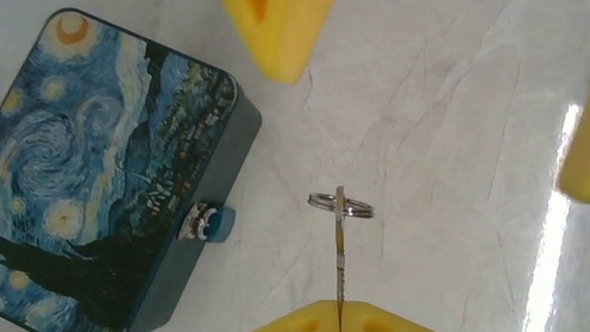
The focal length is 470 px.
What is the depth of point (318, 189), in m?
0.33
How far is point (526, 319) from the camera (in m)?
0.31
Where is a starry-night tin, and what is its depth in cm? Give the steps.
Pixel: (115, 132)
Edge pixels: (27, 328), (161, 45)
Size in pixels = √((161 - 27)² + (328 - 45)²) = 313 px
Real size ≈ 17.2 cm
Distance = focal length · real size / size in pixels = 470 · 17.2 / 313 = 25.8 cm
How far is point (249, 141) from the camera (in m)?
0.33
